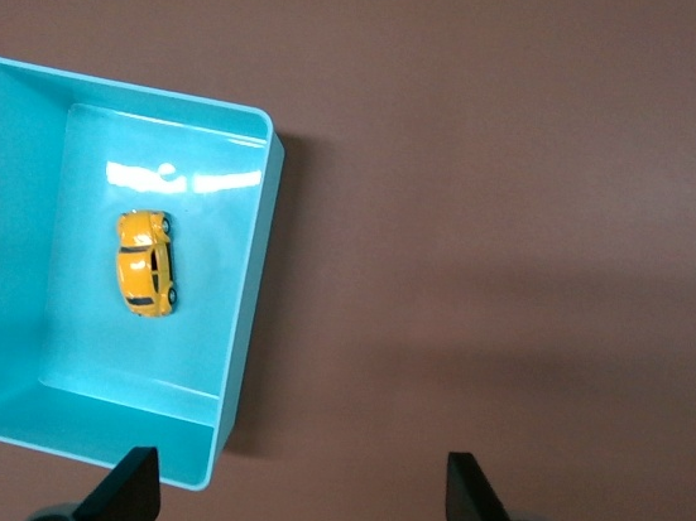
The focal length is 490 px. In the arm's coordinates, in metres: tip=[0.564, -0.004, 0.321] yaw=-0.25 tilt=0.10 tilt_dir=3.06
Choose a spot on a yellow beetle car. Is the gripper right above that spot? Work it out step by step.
Yellow beetle car: pixel (144, 254)
Where the gripper would land: (355, 322)
Gap right in the picture ≈ -0.195 m
Gap up in the picture ≈ 0.073 m
Picture right, in the arm's axes = (cos(yaw), sin(yaw)) = (cos(-0.25), sin(-0.25)) = (0.969, -0.247)
Picture up, in the arm's axes = (-sin(yaw), cos(yaw)) = (0.247, 0.969)
Move = gap right × picture right + gap up × picture up = -0.195 × (0.969, -0.247) + 0.073 × (0.247, 0.969) = (-0.171, 0.119) m
Goal = tip + move = (0.564, -0.004) + (-0.171, 0.119) = (0.393, 0.115) m
Length of the move = √((-0.171)² + 0.119²) = 0.208 m
Lined up (within 0.02 m)? 0.208 ≥ 0.02, so no
